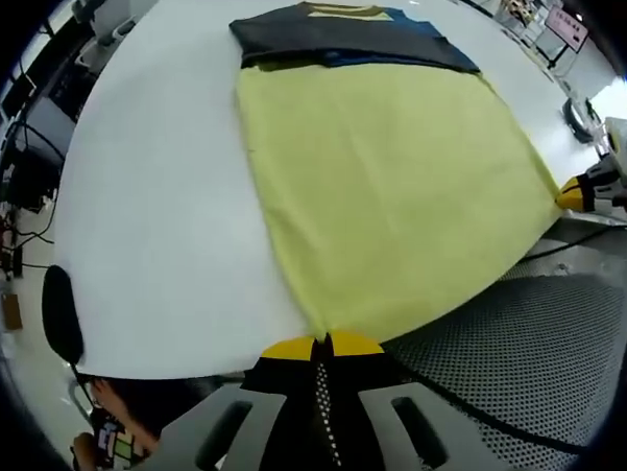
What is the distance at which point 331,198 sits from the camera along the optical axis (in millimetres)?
142

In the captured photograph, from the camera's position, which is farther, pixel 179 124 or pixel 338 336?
pixel 179 124

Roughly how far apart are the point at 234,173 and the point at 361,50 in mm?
183

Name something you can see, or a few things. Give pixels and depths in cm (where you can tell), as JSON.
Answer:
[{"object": "yellow cloth", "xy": [395, 194], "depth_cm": 14.6}, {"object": "dark folded garment", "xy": [343, 38]}, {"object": "white table", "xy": [155, 226], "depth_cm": 13.2}]

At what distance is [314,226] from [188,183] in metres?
0.097

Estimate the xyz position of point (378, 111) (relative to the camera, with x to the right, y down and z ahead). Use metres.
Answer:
(0.054, -0.105, 0.160)

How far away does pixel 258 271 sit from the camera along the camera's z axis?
132 mm

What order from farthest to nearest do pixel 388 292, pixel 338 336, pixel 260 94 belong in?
1. pixel 260 94
2. pixel 388 292
3. pixel 338 336

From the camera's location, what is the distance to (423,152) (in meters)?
0.155

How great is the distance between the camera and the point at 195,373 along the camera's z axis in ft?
0.377

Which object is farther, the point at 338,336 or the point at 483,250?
the point at 483,250

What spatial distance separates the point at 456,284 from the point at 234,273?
160 millimetres

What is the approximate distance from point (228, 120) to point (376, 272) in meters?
0.158

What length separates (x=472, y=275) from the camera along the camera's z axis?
0.144 metres

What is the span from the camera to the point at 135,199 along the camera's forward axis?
13.4 cm

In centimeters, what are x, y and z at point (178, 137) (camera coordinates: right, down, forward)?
(-11.2, -8.1, 14.6)

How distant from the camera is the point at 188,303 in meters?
0.124

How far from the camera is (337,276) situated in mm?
134
